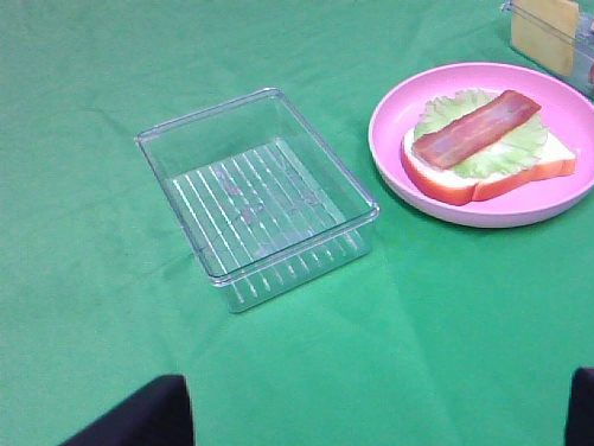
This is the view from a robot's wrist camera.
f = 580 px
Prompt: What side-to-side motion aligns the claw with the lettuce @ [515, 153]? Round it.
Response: 0.12 m to the right

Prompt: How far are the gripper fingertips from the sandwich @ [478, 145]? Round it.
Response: about 0.42 m

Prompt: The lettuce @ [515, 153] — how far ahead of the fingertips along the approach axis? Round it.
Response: about 0.40 m

